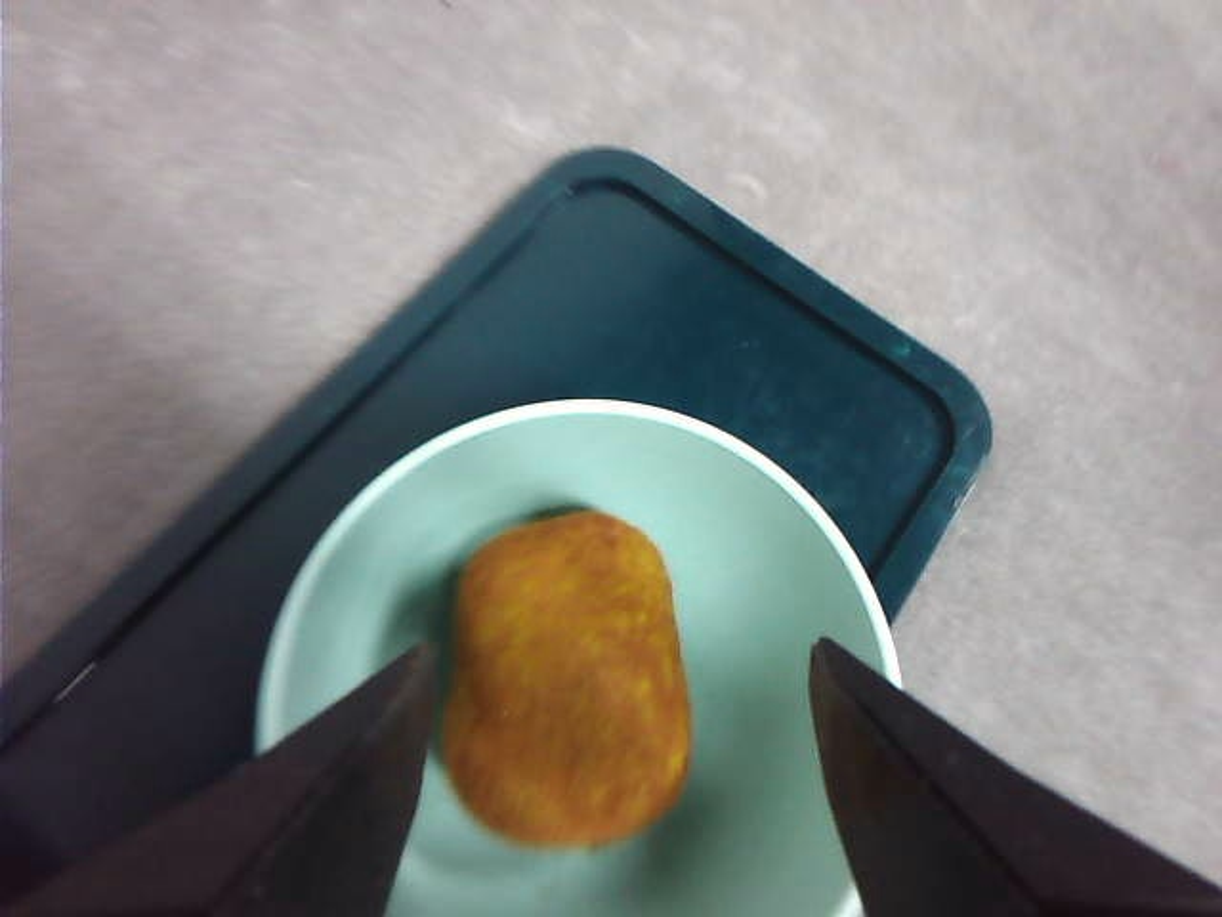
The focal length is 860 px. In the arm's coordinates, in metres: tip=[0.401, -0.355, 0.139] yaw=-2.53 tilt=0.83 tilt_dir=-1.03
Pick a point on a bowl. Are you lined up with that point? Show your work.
Bowl: at (770, 581)
Spot straight below the gripper: (611, 733)
Gap right in the image ~ 0.037 m
Gap up in the image ~ 0.036 m
Image right, in the arm's axes = (cos(yaw), sin(yaw)) = (cos(-2.53), sin(-2.53)) = (-0.819, -0.574)
Image up, in the arm's axes = (-sin(yaw), cos(yaw)) = (0.574, -0.819)
Move = gap right * image right + gap up * image up = 0.037 * (-0.819, -0.574) + 0.036 * (0.574, -0.819) = (-0.010, -0.051) m
New position = tip + move = (0.401, -0.355) + (-0.010, -0.051) = (0.391, -0.406) m
Length of the move = sqrt((-0.010)**2 + (-0.051)**2) = 0.052 m
Lined up (within 0.02 m)? 0.052 >= 0.02, so no
